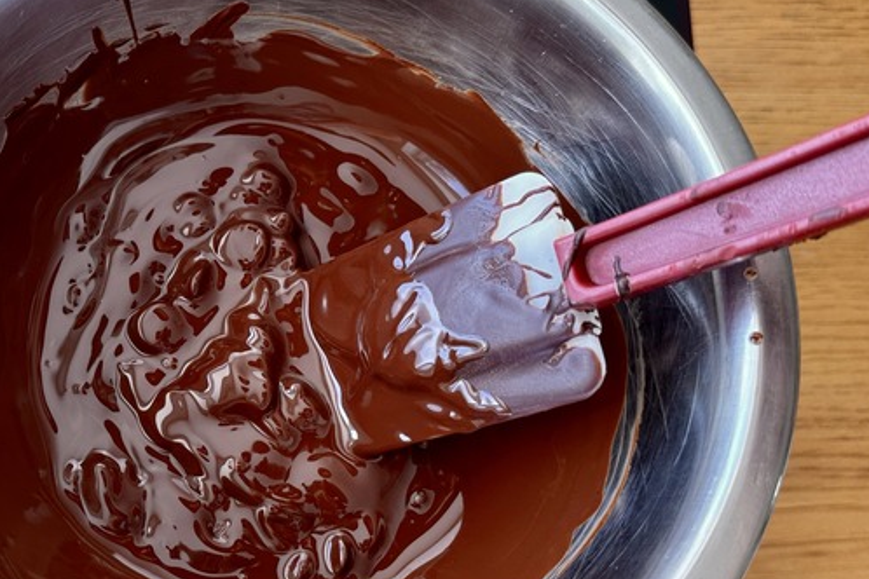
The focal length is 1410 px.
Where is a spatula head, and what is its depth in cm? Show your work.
Location: (456, 320)
Opposite edges: (334, 389), (571, 232)
Apparent size = sqrt((571 - 334)^2 + (389 - 232)^2) = 284 px
Actual size ≈ 7.0 cm
Depth = focal length * actual size / apparent size = 1410 * 7.0 / 284 = 34.8 cm
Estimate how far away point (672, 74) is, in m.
0.33
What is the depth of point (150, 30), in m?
0.36
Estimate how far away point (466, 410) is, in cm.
34.9
